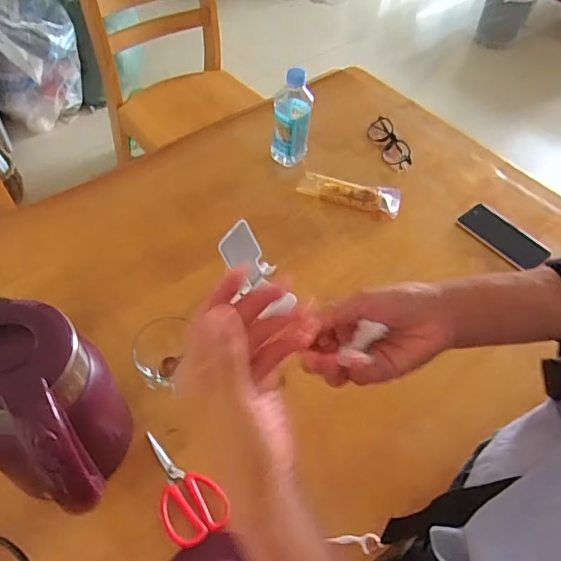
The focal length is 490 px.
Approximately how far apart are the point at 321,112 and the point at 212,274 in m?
0.515

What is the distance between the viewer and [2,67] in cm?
213.2

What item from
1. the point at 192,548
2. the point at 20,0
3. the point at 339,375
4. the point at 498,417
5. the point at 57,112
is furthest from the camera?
the point at 57,112

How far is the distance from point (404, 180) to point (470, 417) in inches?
19.77

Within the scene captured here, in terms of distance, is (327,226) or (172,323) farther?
(327,226)

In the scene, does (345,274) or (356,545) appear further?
(345,274)

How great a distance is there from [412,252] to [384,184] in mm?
174

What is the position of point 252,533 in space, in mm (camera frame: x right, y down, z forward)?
(-17, 149, 287)

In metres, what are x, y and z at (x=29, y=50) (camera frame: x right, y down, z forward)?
(-1.094, -0.999, 2.133)

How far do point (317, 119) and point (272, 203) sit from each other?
0.287 meters

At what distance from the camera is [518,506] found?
0.295 metres

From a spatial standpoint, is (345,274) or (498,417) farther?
(345,274)

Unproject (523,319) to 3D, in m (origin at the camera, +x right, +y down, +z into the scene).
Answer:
(0.192, 0.031, 0.400)

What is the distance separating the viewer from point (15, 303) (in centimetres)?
47.3

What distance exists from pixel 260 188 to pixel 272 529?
0.727 metres

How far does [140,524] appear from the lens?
56.5 centimetres

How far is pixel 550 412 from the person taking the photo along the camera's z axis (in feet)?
1.320

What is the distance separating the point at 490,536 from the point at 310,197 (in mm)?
707

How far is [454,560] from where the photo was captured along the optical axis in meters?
0.353

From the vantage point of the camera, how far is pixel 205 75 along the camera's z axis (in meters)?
1.794

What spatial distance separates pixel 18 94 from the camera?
2.259 m

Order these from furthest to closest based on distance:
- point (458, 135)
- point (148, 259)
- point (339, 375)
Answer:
point (458, 135)
point (148, 259)
point (339, 375)

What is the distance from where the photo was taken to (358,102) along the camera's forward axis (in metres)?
1.138
